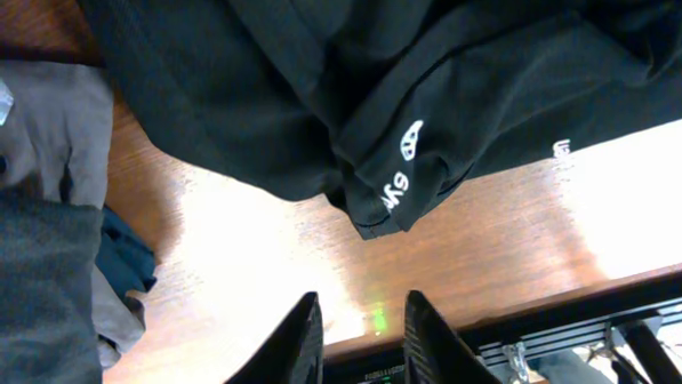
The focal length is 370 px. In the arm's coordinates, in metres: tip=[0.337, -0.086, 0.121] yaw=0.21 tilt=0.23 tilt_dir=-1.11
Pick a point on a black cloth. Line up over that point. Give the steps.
Black cloth: pixel (343, 76)
Where the gripper would land: (355, 139)
Offset right in the picture: about -0.004 m
Offset up in the picture: about 0.023 m
Picture right, in the arm's axes = (cos(yaw), sin(yaw)) = (cos(0.21), sin(0.21)) = (0.978, 0.208)
Picture up, in the arm's axes = (-sin(yaw), cos(yaw)) = (-0.208, 0.978)
Move = offset right * picture right + offset up * picture up = -0.004 * (0.978, 0.208) + 0.023 * (-0.208, 0.978) = (-0.009, 0.022) m
Goal = tip + move = (0.337, -0.086) + (-0.009, 0.022) = (0.328, -0.064) m
Distance to move = sqrt((-0.009)^2 + 0.022^2) = 0.024 m
Lined up before the move (within 0.02 m)? 0.024 >= 0.02, so no
